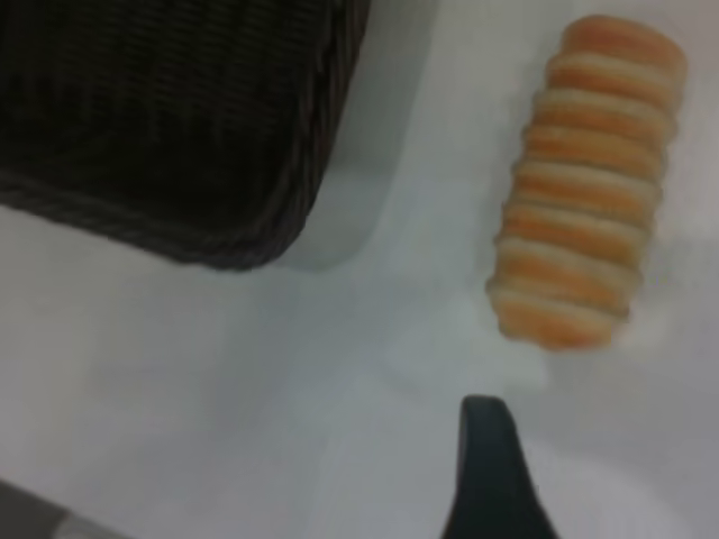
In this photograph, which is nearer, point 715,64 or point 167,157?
point 715,64

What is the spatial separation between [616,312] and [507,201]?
6.7 cm

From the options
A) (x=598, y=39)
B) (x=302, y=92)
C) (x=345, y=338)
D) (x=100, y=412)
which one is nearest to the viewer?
(x=302, y=92)

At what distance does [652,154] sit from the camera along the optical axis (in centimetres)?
29.0

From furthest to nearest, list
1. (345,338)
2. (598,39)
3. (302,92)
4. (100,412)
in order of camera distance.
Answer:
(100,412), (345,338), (598,39), (302,92)

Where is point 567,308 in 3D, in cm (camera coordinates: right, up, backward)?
(8.9, -1.4, -28.5)

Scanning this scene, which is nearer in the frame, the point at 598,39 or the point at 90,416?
the point at 598,39

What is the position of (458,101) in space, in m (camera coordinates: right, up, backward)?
(0.054, 0.088, -0.348)

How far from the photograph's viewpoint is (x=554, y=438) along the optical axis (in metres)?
0.323

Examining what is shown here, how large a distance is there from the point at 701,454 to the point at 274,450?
0.204m

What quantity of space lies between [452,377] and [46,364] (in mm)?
238

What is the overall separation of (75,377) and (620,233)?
304 millimetres

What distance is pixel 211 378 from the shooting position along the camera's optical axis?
1.227ft

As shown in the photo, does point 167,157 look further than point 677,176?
Yes

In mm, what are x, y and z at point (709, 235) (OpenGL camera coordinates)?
(161, 18, -312)

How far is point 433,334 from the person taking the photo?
34.2 centimetres

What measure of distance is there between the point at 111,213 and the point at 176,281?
10.6 centimetres

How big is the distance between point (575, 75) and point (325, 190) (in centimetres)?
13.6

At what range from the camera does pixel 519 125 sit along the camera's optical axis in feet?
1.111

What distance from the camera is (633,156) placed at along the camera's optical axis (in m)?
0.286

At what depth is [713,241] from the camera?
0.311 meters

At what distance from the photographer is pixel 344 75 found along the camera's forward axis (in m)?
0.282

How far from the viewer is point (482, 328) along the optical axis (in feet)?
1.102
